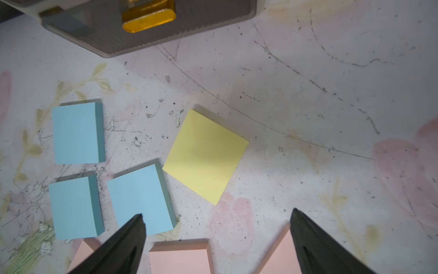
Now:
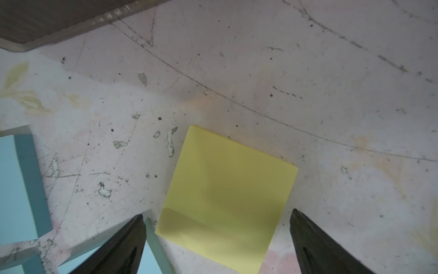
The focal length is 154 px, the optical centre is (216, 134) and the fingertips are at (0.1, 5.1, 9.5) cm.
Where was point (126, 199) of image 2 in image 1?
[149, 149]
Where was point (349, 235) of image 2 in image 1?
[280, 192]
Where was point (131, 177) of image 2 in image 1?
[153, 136]
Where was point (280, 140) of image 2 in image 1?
[242, 125]
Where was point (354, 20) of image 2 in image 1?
[296, 56]
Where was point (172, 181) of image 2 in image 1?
[175, 140]
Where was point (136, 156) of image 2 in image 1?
[157, 124]
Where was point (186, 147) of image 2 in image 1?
[186, 121]
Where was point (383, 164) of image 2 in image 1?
[306, 149]
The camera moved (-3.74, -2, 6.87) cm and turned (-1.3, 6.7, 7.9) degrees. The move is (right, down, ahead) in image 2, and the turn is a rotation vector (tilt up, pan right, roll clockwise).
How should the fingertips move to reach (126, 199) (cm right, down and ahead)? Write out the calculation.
In image 1: (149, 149)
Lens distortion: small
Corrected for the turn = (149, 149) rotated by (1.3, -6.7, -7.9) degrees = (129, 157)
Parallax in y = 157 - 199 = -42 px
Pixels from centre = 157 - 134 = 23 px
Depth = (focal length * move down - pixels from centre * move ahead) / parallax = (154 * (-2) - 23 * 6.87) / (-42) = (-308 - 158.01) / (-42) = -466.01 / (-42) = 11.1 cm
Right of the camera ~ -6.5 cm
Down from the camera ~ 4.4 cm
From the fingertips = (right, down, depth) - fingertips = (-6.5, 4.4, 11.1) - (0.1, 5.1, 9.5) = (-6.6, -0.7, 1.6) cm
Is that point where the fingertips would close? no
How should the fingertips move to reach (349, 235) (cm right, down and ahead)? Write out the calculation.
In image 1: (280, 192)
Lens distortion: small
Corrected for the turn = (280, 192) rotated by (1.3, -6.7, -7.9) degrees = (266, 178)
Parallax in x = 266 - 349 = -83 px
Pixels from centre = 266 - 216 = 50 px
Depth = (focal length * move right - pixels from centre * move ahead) / parallax = (154 * (-3.74) - 50 * 6.87) / (-83) = (-575.96 - 343.5) / (-83) = -919.46 / (-83) = 11.1 cm
Right of the camera ~ 9.7 cm
Down from the camera ~ 6.8 cm
From the fingertips = (right, down, depth) - fingertips = (9.7, 6.8, 11.1) - (0.1, 5.1, 9.5) = (9.6, 1.7, 1.6) cm
Is that point where the fingertips would close? no
